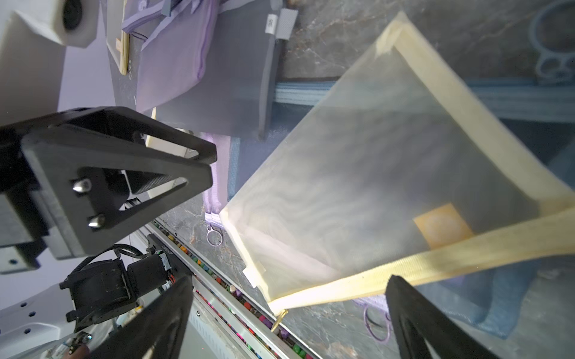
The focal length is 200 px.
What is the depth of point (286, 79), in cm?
17.1
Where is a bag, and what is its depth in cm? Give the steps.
Pixel: (400, 185)
Edge pixels: (305, 305), (499, 121)
Size in pixels = sqrt((499 - 305)^2 + (305 - 121)^2) = 267 px
Physical size ≈ 16.8 cm
Depth = focal length * physical size / size in pixels = 200 * 16.8 / 267 = 12.6 cm
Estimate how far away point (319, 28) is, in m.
0.147
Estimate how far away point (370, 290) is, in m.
0.130
